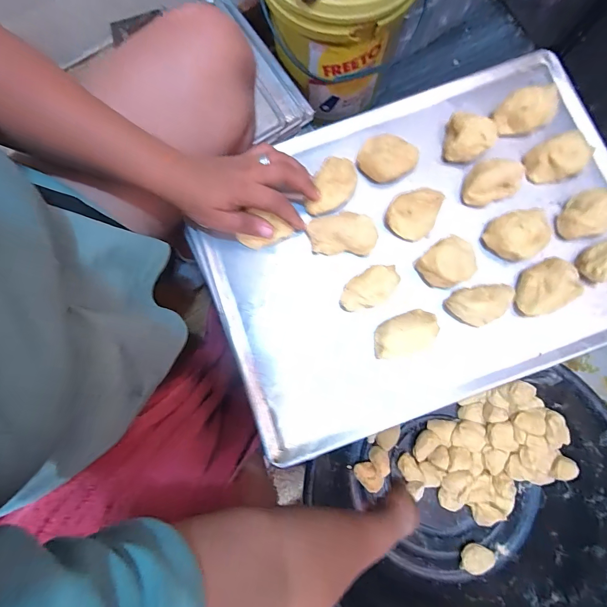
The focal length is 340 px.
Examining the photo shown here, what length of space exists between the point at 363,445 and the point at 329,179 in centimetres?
57.4

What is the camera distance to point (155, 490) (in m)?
0.336

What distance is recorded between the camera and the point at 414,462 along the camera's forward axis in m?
0.695

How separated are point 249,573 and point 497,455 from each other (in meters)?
0.608

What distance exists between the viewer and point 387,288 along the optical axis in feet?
1.101

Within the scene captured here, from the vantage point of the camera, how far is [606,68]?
0.679 m

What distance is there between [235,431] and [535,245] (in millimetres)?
440

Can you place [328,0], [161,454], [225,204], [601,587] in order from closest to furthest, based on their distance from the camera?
[225,204]
[161,454]
[328,0]
[601,587]

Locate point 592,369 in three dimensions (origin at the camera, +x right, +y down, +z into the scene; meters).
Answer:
(0.636, 0.145, 0.745)

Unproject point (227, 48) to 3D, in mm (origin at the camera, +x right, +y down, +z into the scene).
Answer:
(-92, -309, 411)

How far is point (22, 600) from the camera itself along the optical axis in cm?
14.3

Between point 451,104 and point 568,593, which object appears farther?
point 568,593

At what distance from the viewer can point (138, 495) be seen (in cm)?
32.6

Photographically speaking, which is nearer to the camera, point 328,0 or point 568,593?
point 328,0

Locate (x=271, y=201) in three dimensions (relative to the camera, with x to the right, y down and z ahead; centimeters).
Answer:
(-3.2, -10.0, 33.3)

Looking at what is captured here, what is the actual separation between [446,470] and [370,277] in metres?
0.545

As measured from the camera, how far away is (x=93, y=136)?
12.63 inches

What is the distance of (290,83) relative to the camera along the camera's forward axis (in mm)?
686

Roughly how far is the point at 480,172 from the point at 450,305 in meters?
0.140

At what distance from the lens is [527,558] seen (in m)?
0.672

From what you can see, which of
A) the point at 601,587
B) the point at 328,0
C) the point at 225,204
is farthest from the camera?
the point at 601,587

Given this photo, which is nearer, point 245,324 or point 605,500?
point 245,324

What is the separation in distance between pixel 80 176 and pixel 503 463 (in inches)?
33.13
